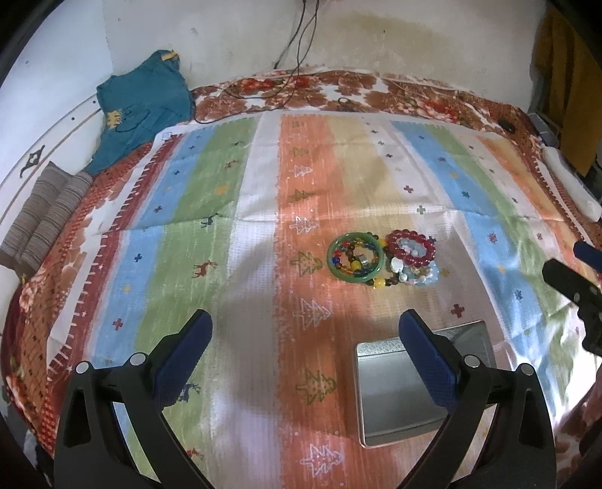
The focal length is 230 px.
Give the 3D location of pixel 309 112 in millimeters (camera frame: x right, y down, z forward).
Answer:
(13, -386, 580)

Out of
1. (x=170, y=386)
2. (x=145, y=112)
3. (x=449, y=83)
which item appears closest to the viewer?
(x=170, y=386)

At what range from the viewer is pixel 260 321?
24.2cm

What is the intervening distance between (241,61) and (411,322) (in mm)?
1025

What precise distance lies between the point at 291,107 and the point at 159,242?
546 mm

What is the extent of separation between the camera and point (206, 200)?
367 millimetres

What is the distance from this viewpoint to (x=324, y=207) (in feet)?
1.156

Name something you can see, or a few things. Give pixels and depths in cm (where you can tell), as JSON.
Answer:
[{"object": "dark red bead bracelet", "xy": [411, 248]}, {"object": "striped pastel cloth", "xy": [233, 233], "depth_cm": 31.8}]

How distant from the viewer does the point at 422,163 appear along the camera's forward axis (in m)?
0.427

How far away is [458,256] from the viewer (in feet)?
0.943

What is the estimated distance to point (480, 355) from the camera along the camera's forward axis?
0.521ft

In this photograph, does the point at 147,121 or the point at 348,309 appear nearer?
the point at 348,309

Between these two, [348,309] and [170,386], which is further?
[348,309]

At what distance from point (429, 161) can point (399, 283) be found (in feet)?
1.070

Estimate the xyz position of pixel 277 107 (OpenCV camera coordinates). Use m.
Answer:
(-0.083, -0.435, 0.616)

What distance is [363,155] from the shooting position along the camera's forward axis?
1.442 ft

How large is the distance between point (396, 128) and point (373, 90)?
0.273 m

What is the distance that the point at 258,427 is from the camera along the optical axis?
17.0 centimetres
